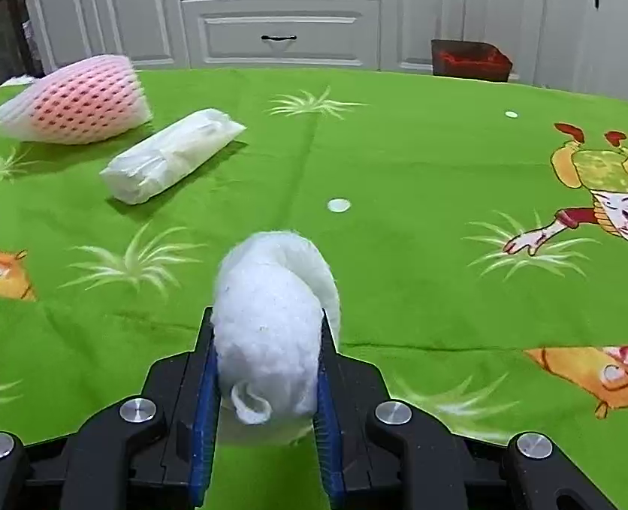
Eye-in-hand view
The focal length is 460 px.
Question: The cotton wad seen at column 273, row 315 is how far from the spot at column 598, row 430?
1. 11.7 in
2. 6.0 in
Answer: 2

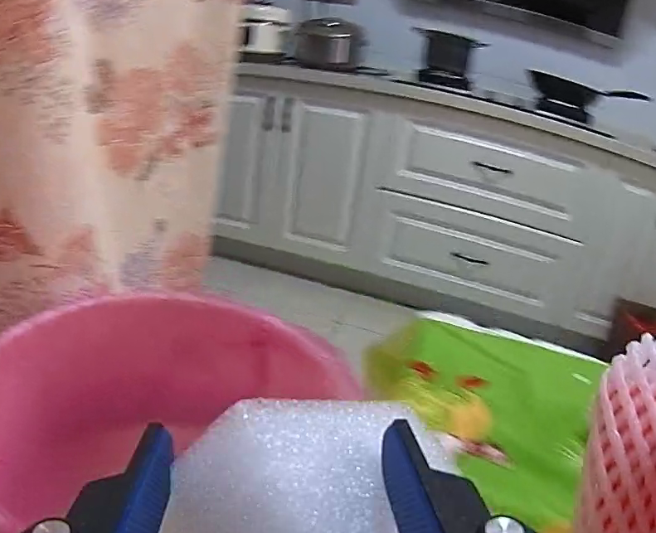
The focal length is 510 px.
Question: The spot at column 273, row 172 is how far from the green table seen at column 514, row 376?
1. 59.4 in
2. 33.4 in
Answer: 1

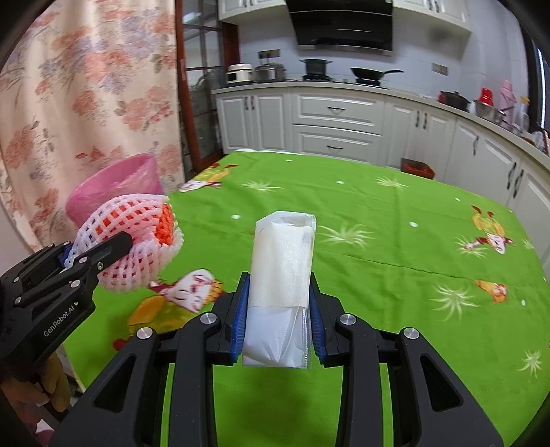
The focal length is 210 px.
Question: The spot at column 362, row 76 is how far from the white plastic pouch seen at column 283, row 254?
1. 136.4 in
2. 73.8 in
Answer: 2

